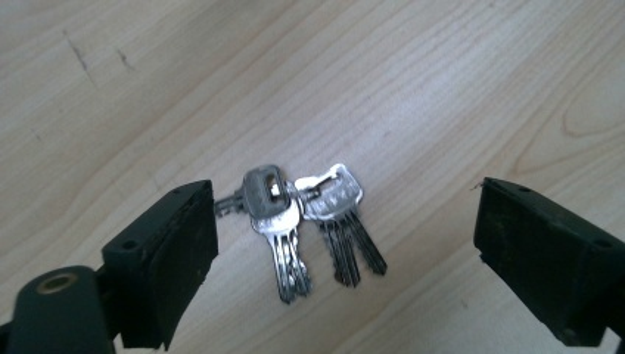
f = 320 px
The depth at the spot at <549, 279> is seven centimetres.
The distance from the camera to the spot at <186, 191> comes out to nine centimetres.
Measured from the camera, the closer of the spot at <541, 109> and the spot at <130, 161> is the spot at <541, 109>.
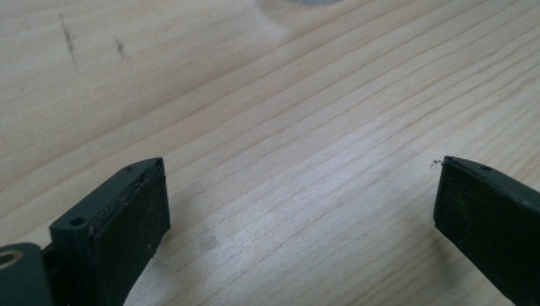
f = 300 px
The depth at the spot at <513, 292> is seven centimetres.
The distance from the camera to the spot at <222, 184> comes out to eleven centimetres.
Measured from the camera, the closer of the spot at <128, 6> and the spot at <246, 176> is the spot at <246, 176>.
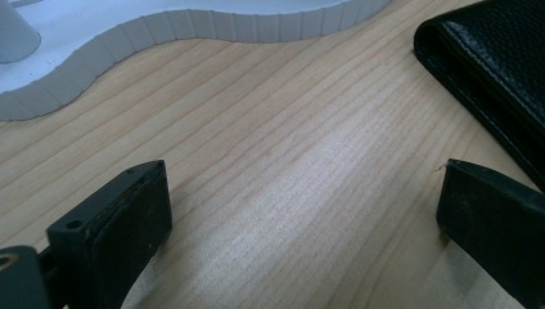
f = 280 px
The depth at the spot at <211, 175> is ten centimetres.
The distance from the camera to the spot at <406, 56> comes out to thirteen centimetres.
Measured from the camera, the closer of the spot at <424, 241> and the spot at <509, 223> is the spot at <509, 223>.
